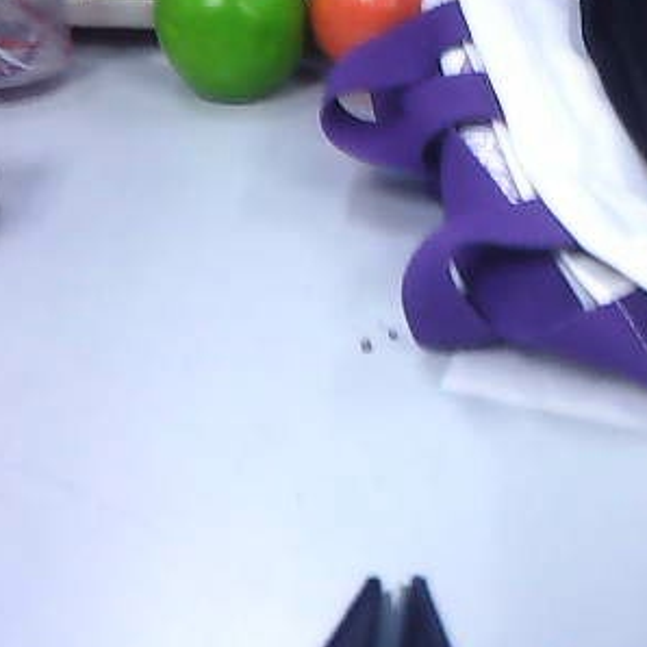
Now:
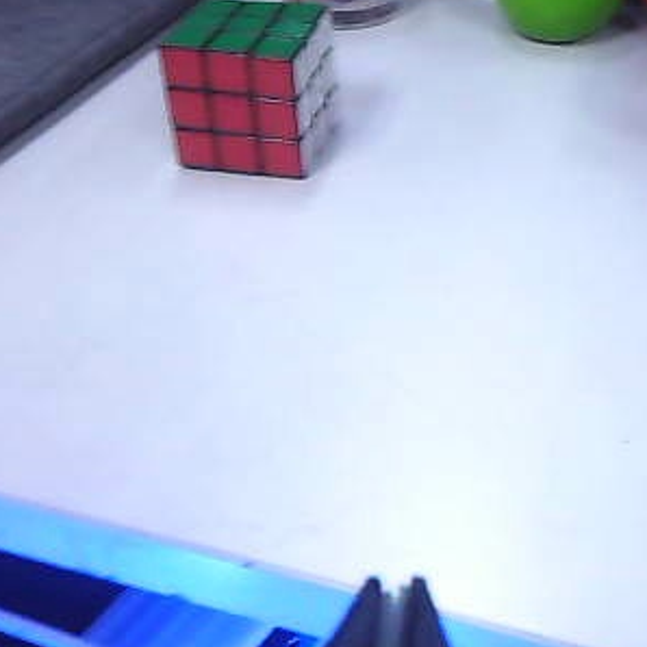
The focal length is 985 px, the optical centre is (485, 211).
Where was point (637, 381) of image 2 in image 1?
[313, 435]
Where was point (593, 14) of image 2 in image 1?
[270, 70]
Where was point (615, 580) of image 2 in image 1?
[286, 643]
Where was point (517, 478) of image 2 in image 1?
[186, 558]
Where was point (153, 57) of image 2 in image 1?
out of view
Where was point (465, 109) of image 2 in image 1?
[140, 179]
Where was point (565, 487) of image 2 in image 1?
[237, 557]
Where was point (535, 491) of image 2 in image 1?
[204, 568]
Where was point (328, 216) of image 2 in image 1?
out of view
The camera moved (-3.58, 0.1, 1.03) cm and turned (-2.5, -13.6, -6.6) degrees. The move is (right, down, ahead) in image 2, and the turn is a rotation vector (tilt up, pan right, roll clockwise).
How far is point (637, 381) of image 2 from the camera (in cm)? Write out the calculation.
Same point in image 1: (313, 435)
Lens distortion: small
Without the rotation = (313, 435) rotated by (2.5, 13.6, 6.6) degrees = (527, 380)
Shift in x = 527 - 637 = -110 px
Pixels from centre = 527 - 485 = 42 px
Depth = (focal length * move right - pixels from centre * move ahead) / shift = (985 * (-3.58) - 42 * 1.03) / (-110) = (-3526.3 - 43.26) / (-110) = -3569.56 / (-110) = 32.5 cm
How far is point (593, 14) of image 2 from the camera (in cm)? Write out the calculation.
Same point in image 1: (270, 70)
Lens distortion: small
Without the rotation = (270, 70) rotated by (2.5, 13.6, 6.6) degrees = (526, 19)
Shift in x = 526 - 593 = -67 px
Pixels from centre = 526 - 485 = 41 px
Depth = (focal length * move right - pixels from centre * move ahead) / shift = (985 * (-3.58) - 41 * 1.03) / (-67) = (-3526.3 - 42.23) / (-67) = -3568.53 / (-67) = 53.3 cm
